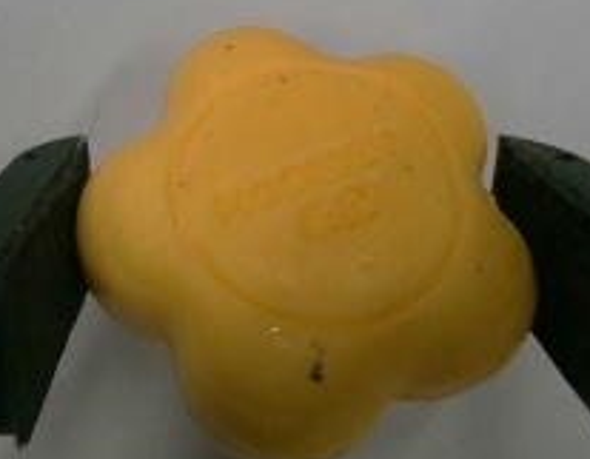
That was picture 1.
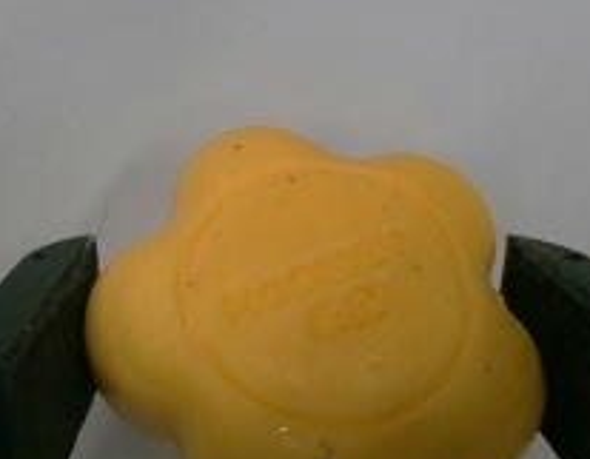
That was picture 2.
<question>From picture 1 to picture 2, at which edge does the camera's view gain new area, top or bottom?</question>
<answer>Top</answer>
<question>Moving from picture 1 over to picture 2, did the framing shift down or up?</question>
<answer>Up</answer>
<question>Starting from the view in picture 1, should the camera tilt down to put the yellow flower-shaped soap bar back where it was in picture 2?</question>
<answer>No</answer>
